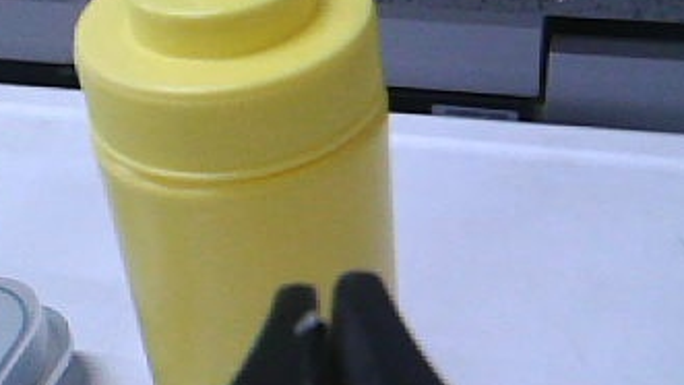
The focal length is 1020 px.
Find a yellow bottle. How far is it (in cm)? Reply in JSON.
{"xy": [230, 65], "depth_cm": 18.3}
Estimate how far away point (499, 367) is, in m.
0.332
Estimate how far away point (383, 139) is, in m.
0.202
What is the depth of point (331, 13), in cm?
19.6
